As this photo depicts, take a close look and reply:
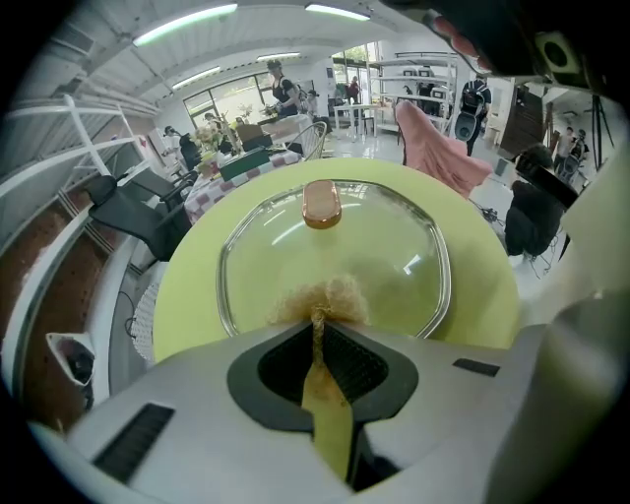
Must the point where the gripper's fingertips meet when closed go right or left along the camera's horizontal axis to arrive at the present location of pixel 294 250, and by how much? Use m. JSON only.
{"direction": "left", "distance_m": 0.036}

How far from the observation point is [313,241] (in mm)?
205

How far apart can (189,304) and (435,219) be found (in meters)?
0.39

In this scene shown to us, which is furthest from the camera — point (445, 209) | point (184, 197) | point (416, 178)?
point (184, 197)

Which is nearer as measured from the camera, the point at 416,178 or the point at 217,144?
the point at 416,178

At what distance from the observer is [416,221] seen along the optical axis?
197 millimetres

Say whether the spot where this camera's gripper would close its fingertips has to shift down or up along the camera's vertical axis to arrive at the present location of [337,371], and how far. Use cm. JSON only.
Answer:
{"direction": "down", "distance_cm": 3.1}

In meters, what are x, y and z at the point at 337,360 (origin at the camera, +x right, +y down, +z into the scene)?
(0.014, 0.075, 0.084)

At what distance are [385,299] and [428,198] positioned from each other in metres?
0.21

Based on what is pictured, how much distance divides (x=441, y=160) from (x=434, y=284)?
3.588 ft

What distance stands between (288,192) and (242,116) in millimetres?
2094

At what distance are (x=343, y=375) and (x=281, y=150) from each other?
38.20 inches

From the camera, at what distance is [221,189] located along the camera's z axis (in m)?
0.64

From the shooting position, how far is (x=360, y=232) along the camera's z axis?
203 millimetres

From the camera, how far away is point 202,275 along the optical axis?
196 mm

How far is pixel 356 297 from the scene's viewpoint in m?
0.11

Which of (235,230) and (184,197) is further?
(184,197)

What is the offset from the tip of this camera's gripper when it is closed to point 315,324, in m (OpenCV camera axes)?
(-0.008, 0.002, -0.010)

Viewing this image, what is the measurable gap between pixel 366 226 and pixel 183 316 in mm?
290

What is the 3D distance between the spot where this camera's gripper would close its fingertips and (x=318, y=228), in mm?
73

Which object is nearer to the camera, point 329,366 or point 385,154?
point 329,366

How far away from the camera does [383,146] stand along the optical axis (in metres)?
2.58

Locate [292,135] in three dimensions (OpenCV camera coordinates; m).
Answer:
(-0.272, -1.329, 1.517)

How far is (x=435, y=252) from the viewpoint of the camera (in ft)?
0.53

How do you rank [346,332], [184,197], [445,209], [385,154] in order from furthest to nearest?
[385,154], [184,197], [445,209], [346,332]

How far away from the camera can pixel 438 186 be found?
24.5 centimetres

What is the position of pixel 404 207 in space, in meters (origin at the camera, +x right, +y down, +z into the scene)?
(0.144, -0.065, 0.219)
